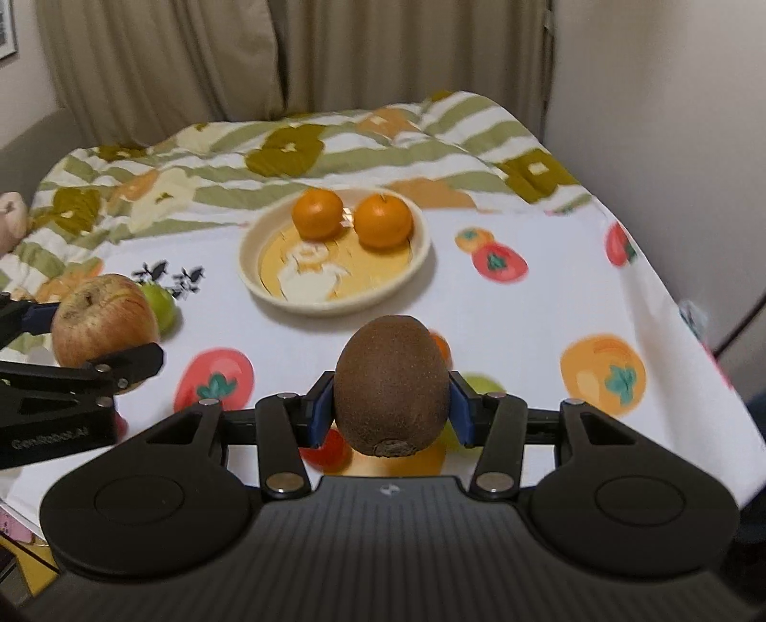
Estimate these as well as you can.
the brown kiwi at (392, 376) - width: 41 millimetres
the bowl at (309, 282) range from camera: 346 millimetres
